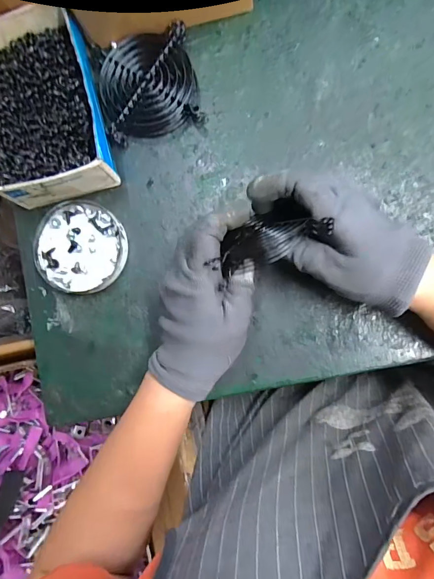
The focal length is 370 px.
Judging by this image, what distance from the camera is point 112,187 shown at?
35.1 cm

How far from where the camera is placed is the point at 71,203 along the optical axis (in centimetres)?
35.0

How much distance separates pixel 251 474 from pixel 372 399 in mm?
159

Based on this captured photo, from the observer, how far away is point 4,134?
1.151ft

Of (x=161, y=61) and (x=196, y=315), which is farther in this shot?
(x=161, y=61)

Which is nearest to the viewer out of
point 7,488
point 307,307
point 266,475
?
point 266,475

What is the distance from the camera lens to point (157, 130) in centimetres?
35.1

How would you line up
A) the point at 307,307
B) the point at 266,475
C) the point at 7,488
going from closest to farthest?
the point at 266,475 → the point at 307,307 → the point at 7,488

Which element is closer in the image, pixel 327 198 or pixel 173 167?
pixel 327 198

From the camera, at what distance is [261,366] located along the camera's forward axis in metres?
0.327

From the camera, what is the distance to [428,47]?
32.5 centimetres

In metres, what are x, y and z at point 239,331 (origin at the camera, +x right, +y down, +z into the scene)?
(0.017, 0.032, 0.277)

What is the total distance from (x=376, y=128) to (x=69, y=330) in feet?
1.114

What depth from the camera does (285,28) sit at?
0.342 metres

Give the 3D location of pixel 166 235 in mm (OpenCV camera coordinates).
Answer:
(-48, -51, 345)

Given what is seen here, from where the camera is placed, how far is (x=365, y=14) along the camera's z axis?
0.335m

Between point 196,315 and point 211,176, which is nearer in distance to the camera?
point 196,315

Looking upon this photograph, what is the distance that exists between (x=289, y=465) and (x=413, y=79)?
13.51 inches

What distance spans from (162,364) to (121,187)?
0.181 metres

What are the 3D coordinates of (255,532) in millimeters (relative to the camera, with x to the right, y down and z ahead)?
(22, 139, 209)

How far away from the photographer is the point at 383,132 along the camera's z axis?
1.078 feet

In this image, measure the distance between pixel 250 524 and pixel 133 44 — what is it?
1.271 feet

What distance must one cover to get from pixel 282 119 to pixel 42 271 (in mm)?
267
